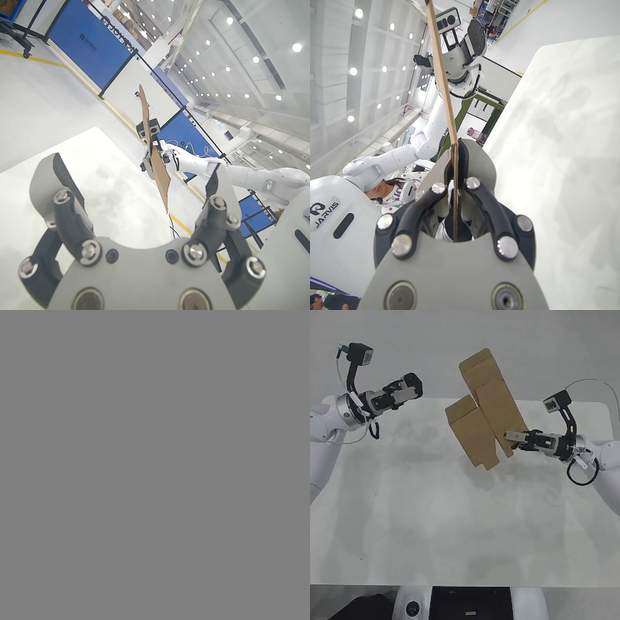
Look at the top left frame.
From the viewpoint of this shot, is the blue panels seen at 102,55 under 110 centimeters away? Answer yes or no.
no
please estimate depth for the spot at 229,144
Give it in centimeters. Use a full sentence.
The spot at 229,144 lies at roughly 576.4 centimeters from the camera.
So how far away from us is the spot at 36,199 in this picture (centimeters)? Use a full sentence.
The camera is separated from the spot at 36,199 by 6.9 centimeters.
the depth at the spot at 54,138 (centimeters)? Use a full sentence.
Measured from the camera, the spot at 54,138 is 123.6 centimeters away.
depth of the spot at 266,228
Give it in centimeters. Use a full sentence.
Along the camera's viewing axis, the spot at 266,228 is 331.8 centimeters out.
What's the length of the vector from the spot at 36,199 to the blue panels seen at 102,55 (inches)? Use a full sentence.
In the real scene, the spot at 36,199 and the blue panels seen at 102,55 are separated by 134.1 inches, point to point.
